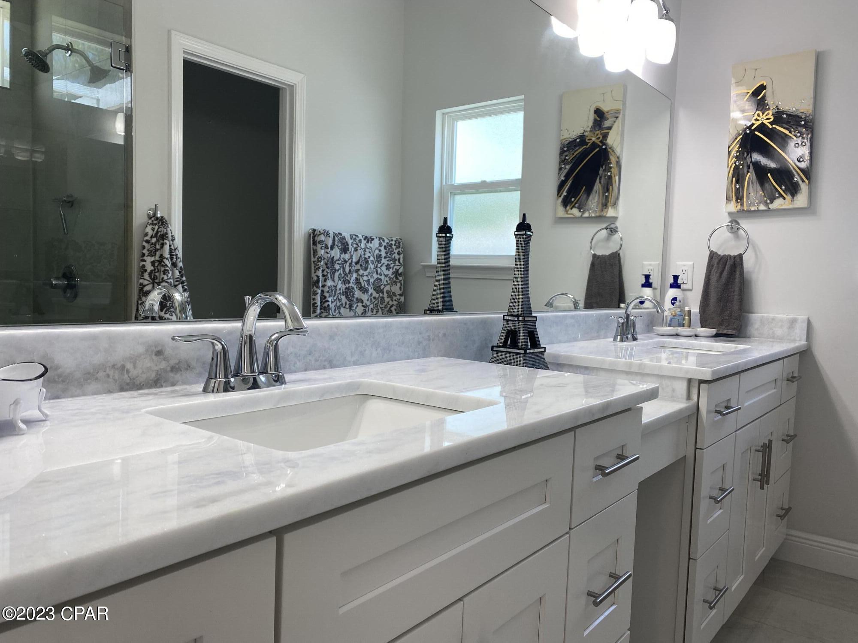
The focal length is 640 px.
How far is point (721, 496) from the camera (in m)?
1.761
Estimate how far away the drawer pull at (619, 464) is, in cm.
117.6
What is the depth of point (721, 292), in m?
2.695
